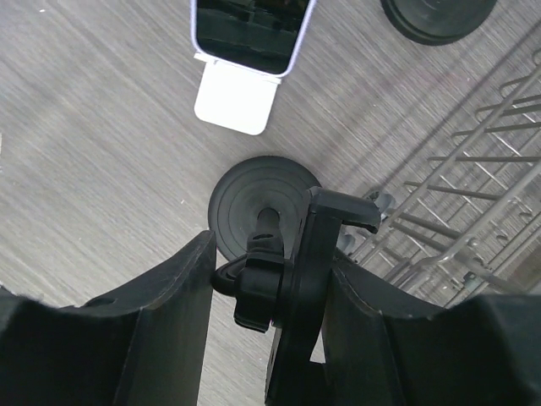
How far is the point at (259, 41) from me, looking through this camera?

About 0.225 m

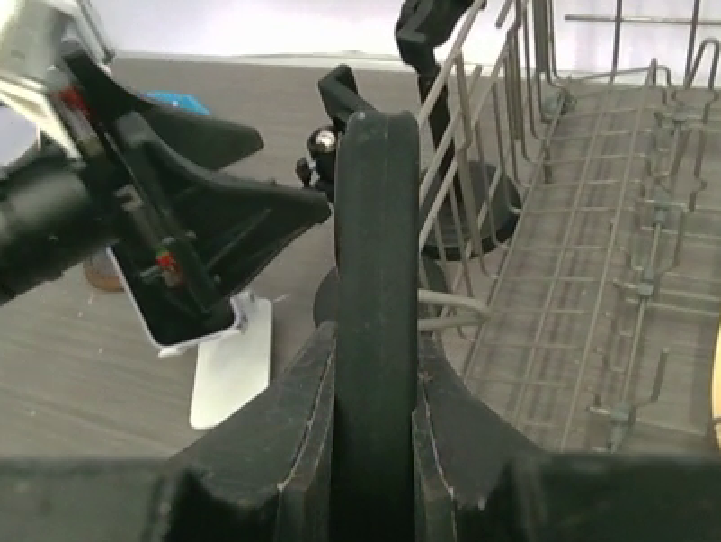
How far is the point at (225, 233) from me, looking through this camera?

About 0.338 m

